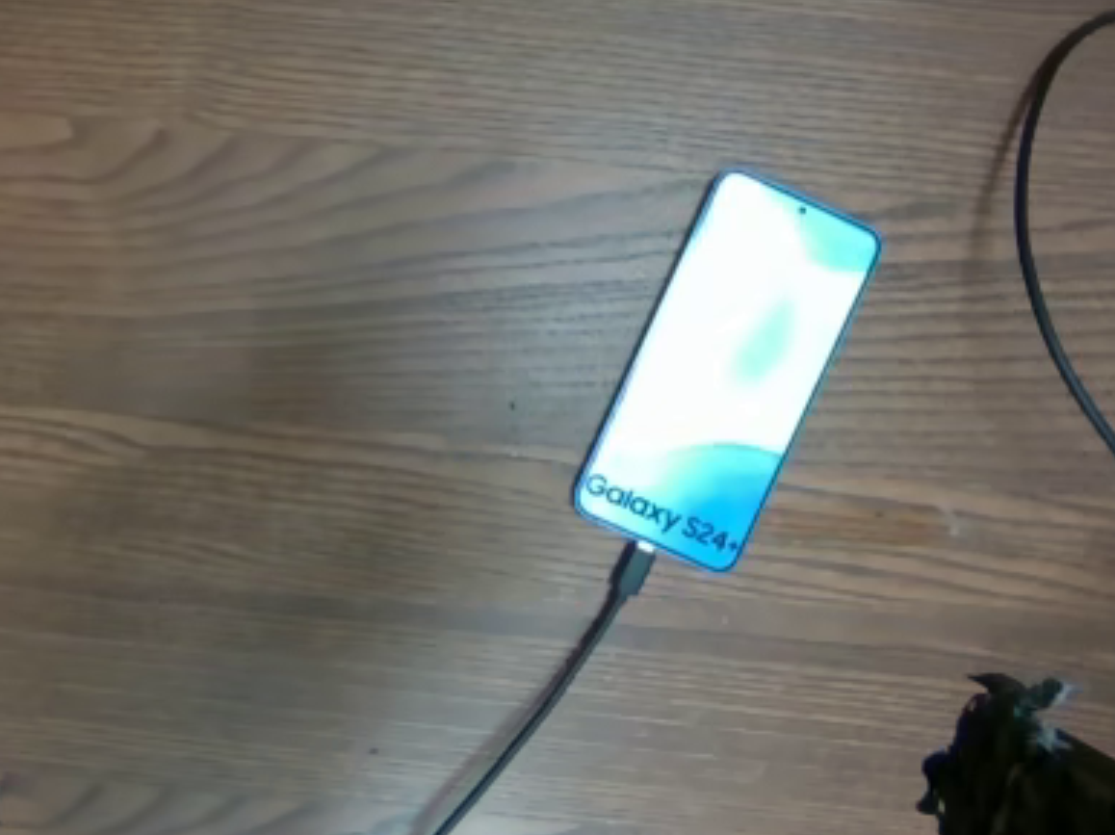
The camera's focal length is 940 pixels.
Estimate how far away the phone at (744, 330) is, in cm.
39.1
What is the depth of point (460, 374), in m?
0.400
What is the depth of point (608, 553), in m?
0.404
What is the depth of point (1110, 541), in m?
0.405
